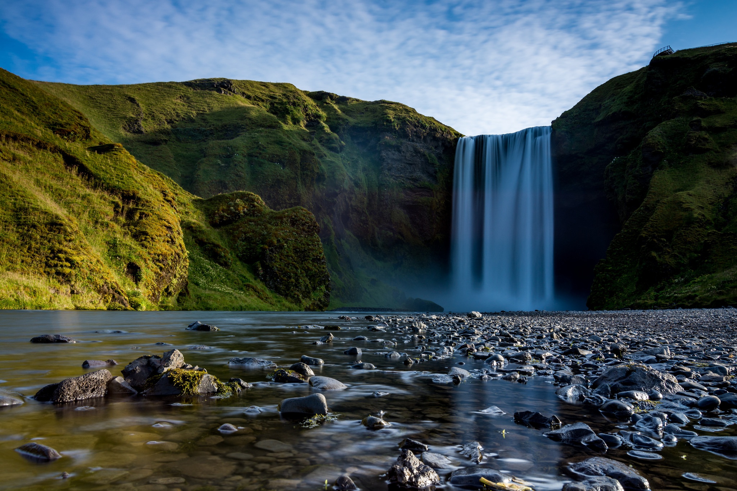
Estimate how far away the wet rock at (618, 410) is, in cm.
421.5
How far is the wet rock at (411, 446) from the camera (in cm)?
303.3
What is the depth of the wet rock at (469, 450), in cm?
298.6
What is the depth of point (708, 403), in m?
4.355
